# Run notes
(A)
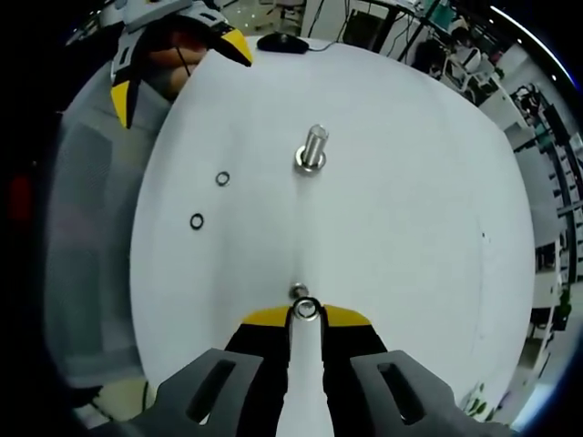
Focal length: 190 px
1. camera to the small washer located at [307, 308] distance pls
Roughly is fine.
Approximately 13 cm
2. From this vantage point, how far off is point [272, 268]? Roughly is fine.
Approximately 20 cm
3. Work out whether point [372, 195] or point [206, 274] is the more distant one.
Point [372, 195]
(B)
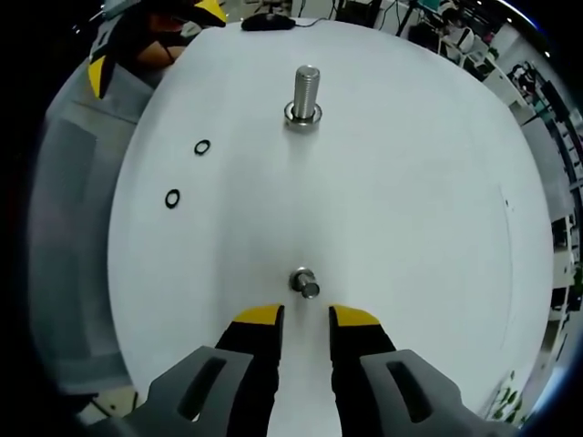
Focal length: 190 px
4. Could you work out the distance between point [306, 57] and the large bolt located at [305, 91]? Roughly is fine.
Approximately 17 cm
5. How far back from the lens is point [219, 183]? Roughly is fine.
Approximately 16 cm
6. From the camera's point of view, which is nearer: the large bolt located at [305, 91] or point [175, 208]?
The large bolt located at [305, 91]
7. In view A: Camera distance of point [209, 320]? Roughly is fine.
Approximately 18 cm
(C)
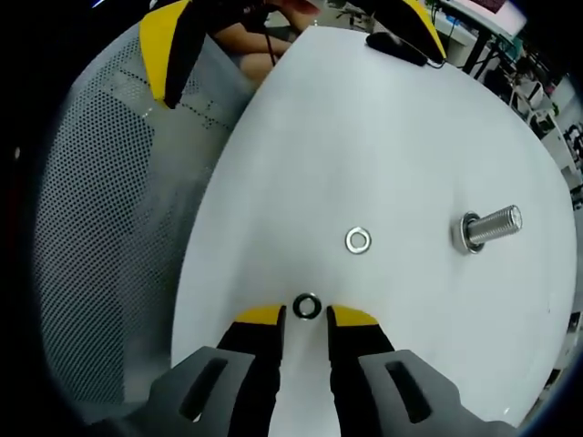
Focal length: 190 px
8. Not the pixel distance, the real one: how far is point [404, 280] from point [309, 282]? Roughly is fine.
Approximately 7 cm
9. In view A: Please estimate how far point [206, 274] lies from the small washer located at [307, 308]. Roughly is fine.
Approximately 12 cm
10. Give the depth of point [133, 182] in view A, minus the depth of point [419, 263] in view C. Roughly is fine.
8 cm
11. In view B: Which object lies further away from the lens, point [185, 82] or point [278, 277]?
Point [185, 82]
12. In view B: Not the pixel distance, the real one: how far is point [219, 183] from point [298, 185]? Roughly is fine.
Approximately 7 cm
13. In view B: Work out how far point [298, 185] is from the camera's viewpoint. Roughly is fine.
Approximately 16 cm
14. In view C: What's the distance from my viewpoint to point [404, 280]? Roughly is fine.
Approximately 12 cm
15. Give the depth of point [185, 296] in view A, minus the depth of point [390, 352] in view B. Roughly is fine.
12 cm
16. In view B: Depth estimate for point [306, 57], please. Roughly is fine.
Approximately 21 cm
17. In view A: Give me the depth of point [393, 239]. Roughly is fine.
Approximately 22 cm
